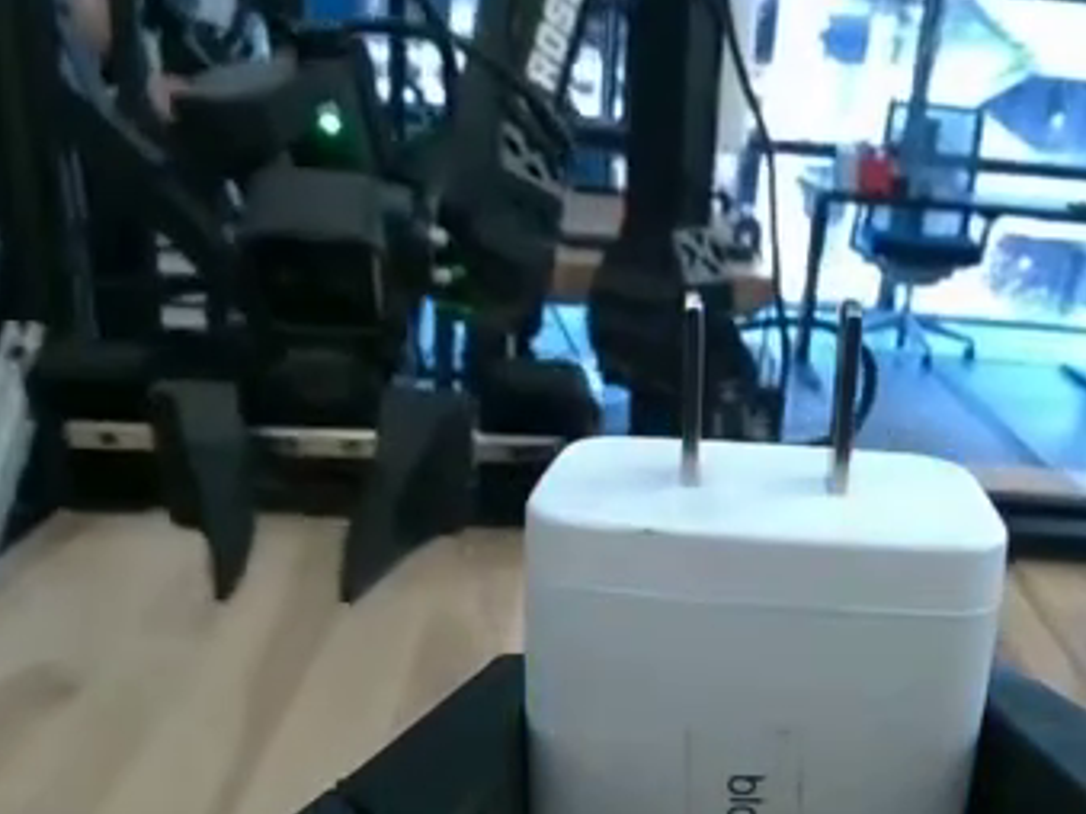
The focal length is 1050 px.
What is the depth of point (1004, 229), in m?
3.925
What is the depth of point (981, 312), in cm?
404.1
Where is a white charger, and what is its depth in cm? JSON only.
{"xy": [767, 581], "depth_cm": 8.1}
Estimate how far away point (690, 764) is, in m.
0.087
